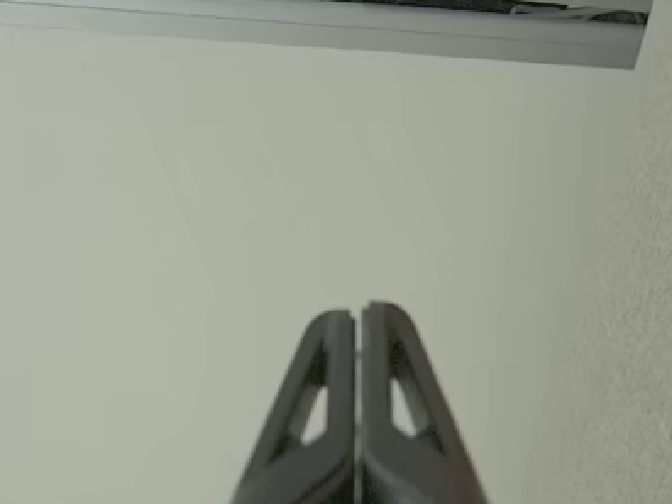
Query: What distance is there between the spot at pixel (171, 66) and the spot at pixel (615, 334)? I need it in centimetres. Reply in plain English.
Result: As the crow flies, the spot at pixel (171, 66) to the spot at pixel (615, 334) is 46.0 cm.
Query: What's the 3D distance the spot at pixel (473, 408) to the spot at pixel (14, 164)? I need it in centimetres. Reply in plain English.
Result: The spot at pixel (473, 408) and the spot at pixel (14, 164) are 50.5 cm apart.
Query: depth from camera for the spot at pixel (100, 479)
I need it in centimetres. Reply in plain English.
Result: The picture puts the spot at pixel (100, 479) at a depth of 92.7 cm.
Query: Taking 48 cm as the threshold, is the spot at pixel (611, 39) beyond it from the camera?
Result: yes
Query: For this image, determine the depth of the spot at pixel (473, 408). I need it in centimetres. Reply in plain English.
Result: Looking through the camera, the spot at pixel (473, 408) is about 86.1 cm away.
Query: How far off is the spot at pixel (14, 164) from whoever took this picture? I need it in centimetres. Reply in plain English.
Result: Looking through the camera, the spot at pixel (14, 164) is about 74.5 cm away.
